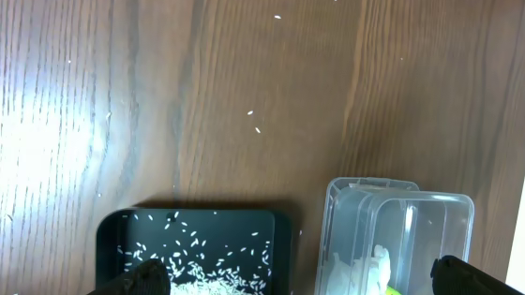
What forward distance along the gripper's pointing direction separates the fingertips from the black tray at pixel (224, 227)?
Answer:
~211mm
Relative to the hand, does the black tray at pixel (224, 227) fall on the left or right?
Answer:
left
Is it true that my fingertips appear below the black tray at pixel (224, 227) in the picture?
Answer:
yes
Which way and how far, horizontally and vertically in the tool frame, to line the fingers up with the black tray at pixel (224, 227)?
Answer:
84mm to the left; 143mm down
